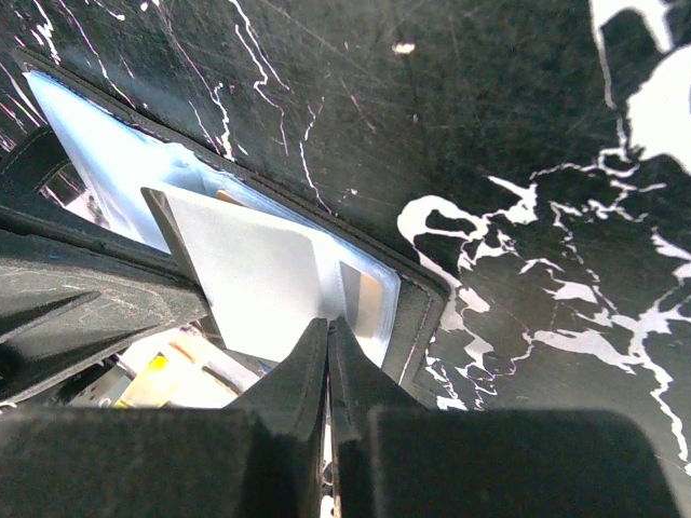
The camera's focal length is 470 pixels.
Taking the spot at pixel x=361, y=131 as the closer one, how much farther is the spot at pixel x=81, y=376?
I'd say 28.2 centimeters.
Can you tell how far the spot at pixel x=317, y=398 is from the camera?
The camera is 8.3 centimeters from the spot at pixel x=317, y=398.
Which has the larger depth value, the spot at pixel x=419, y=254 or the spot at pixel x=664, y=71?
The spot at pixel x=419, y=254, I'd say.
From this vantage point, how far off is the spot at pixel x=79, y=395?
Estimated at 37.1 centimeters.
How far into the scene is the spot at pixel x=190, y=223, counting from the camera?
Maybe 13.9 centimeters.
